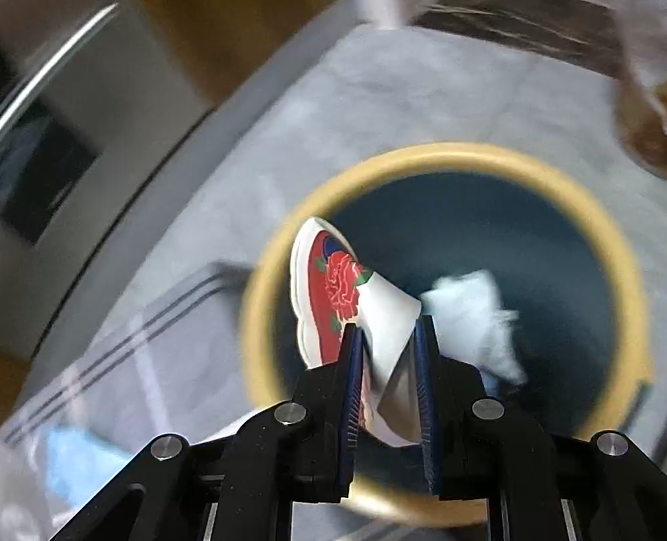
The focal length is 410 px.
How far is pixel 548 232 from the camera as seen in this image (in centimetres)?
27.8

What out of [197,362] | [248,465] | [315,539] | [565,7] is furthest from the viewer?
[565,7]

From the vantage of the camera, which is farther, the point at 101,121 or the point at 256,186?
the point at 256,186

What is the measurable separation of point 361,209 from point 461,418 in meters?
0.251

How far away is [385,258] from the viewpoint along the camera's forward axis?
1.233ft

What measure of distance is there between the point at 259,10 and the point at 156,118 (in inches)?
10.93

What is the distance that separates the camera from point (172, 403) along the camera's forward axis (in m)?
0.318

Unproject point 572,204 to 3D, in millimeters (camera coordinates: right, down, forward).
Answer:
(162, -43, 242)

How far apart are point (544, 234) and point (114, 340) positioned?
0.408 metres

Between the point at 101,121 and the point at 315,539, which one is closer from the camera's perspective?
the point at 315,539

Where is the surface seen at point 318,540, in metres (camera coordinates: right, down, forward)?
(-0.016, 0.185, 0.235)

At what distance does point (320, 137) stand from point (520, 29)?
1.610 ft

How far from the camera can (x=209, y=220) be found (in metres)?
0.722

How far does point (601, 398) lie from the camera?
0.622 feet

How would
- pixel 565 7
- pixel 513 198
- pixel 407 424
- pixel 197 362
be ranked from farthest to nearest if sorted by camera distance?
pixel 565 7
pixel 197 362
pixel 513 198
pixel 407 424

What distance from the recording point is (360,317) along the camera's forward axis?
0.123 metres

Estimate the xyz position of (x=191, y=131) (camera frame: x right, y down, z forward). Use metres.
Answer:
(-0.266, -0.246, 0.686)

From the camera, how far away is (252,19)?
2.105 feet

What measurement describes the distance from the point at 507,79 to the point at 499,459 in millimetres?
741

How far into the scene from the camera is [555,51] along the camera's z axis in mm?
627

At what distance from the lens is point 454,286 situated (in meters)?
0.421

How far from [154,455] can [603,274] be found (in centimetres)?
26.7

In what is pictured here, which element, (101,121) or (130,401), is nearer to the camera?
(130,401)
